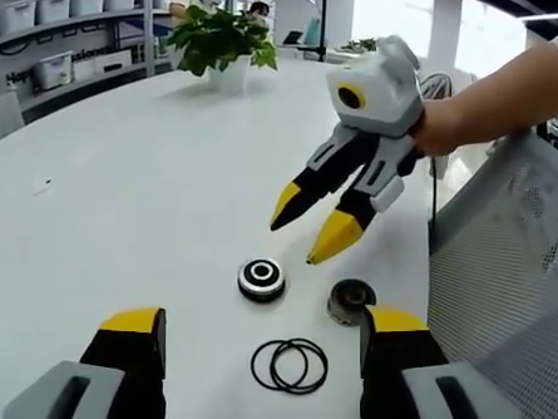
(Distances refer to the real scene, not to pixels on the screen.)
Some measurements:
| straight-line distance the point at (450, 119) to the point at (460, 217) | 14.3 cm |
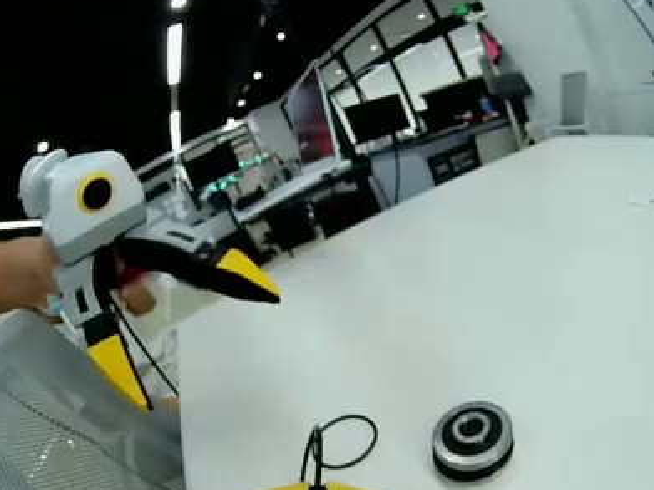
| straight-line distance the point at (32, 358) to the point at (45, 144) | 383.1 cm |
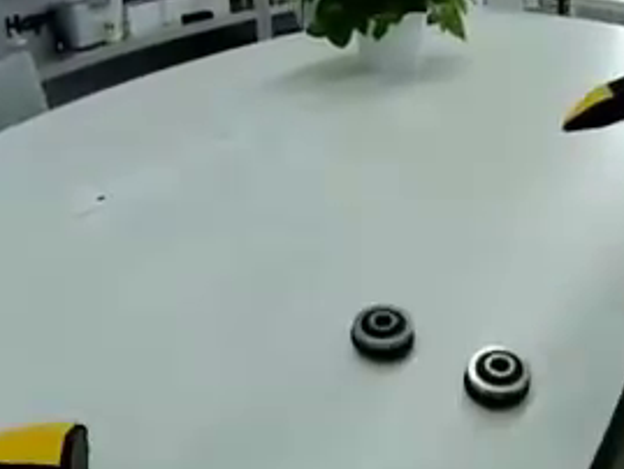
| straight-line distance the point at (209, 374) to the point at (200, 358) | 1.9 cm |
